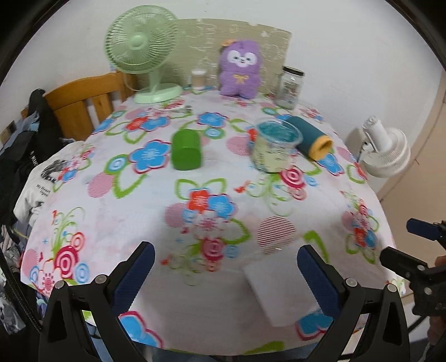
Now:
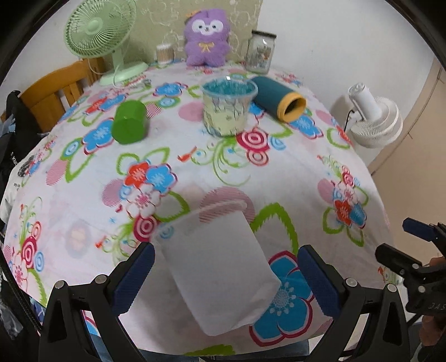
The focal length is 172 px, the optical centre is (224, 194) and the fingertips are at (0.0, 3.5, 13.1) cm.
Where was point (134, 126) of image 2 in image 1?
[194, 155]
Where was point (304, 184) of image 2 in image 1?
[332, 215]
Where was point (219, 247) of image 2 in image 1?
[276, 264]
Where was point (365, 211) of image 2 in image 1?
[376, 235]
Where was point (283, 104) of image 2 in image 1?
[315, 146]
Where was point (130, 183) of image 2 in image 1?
[194, 208]
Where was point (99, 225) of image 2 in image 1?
[163, 244]
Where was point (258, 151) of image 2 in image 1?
[297, 187]
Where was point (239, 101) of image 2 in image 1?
[288, 145]
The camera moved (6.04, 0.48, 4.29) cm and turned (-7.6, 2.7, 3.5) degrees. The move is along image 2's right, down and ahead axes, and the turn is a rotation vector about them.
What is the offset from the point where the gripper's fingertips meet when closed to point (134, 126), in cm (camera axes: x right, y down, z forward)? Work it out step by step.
In image 1: (194, 155)
Lens distortion: too large to triangulate
Depth ≈ 19.4 cm
Right of the camera ≈ -12.1 cm
Down from the camera ≈ -9.2 cm
Offset = (right, down, depth) − fingertips = (-12.1, -9.2, 19.4) − (0.0, 3.5, 13.1) = (-12.1, -12.7, 6.3) cm
Would closing now pinch that exact spot? no
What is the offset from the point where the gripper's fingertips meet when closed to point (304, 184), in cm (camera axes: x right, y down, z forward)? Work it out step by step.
In image 1: (332, 215)
Lens distortion: too large to triangulate
Depth ≈ 20.6 cm
Right of the camera ≈ 10.4 cm
Down from the camera ≈ -1.3 cm
Offset = (right, down, depth) − fingertips = (10.4, -1.3, 20.6) − (0.0, 3.5, 13.1) = (10.4, -4.8, 7.5) cm
Would closing now pinch that exact spot? no
